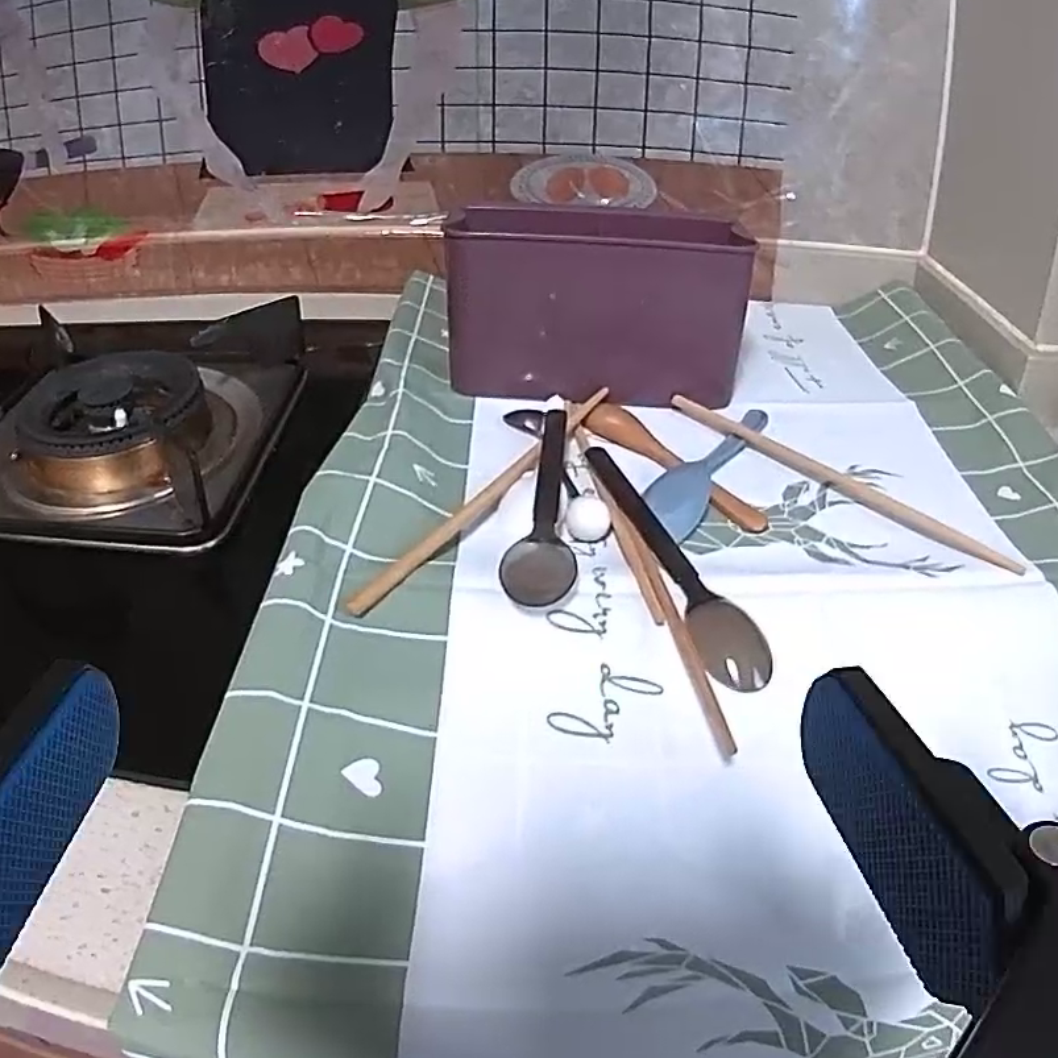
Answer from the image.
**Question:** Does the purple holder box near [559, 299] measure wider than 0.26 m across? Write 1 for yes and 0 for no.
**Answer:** 0

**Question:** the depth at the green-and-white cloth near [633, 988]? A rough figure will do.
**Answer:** 19 cm

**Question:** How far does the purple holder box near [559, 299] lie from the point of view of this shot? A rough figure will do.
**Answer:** 47 cm

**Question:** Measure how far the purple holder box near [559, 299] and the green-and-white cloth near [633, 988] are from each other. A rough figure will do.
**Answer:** 37 cm

